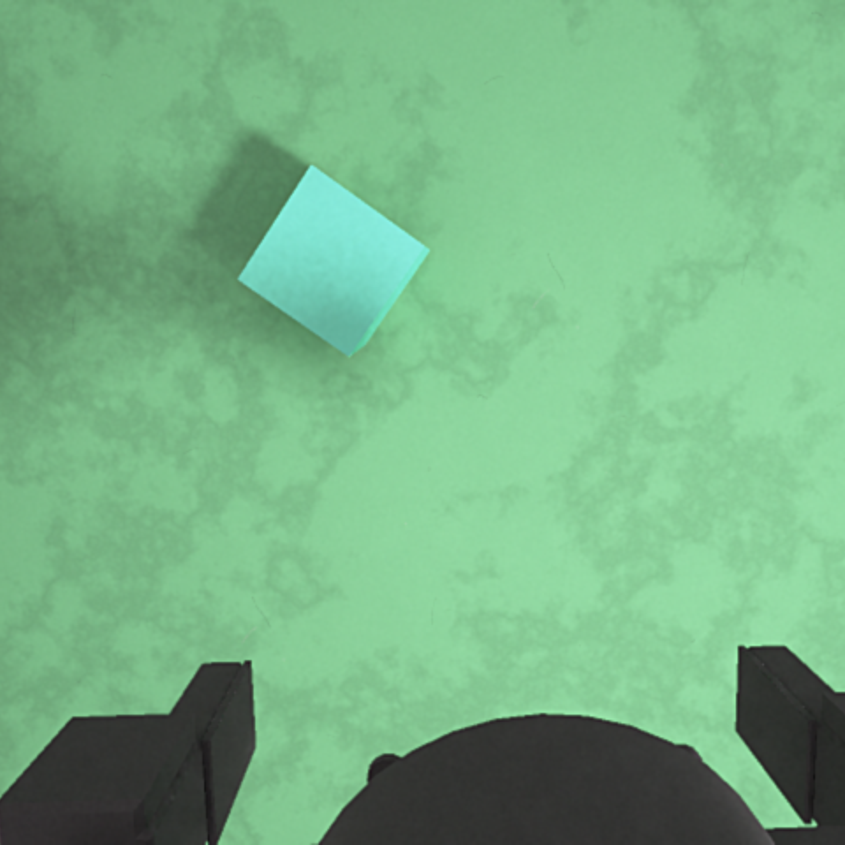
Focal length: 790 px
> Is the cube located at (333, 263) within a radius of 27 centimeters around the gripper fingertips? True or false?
True
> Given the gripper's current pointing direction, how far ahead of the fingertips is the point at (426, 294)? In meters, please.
0.151 meters
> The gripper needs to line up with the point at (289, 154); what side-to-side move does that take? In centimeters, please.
Left 6.1 centimeters
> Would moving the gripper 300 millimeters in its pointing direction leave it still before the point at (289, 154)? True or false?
False
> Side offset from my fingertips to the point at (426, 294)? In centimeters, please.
Left 1.3 centimeters
